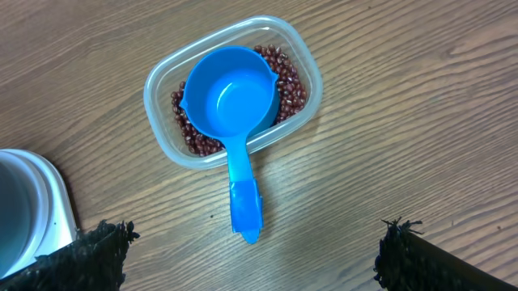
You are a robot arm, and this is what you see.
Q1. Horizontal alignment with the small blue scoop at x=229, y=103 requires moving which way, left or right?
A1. Looks like left.

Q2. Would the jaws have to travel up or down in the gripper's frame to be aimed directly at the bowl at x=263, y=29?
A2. It's up.

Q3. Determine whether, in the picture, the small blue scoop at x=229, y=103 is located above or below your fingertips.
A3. In the picture, the small blue scoop at x=229, y=103 is above the fingertips.

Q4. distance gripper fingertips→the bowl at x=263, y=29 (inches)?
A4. Looks like 8.6 inches.

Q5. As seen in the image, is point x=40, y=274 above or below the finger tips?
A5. Point x=40, y=274 appears below the finger tips in the image.

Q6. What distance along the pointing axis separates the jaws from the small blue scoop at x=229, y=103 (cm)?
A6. About 20.1 centimetres, forward only.

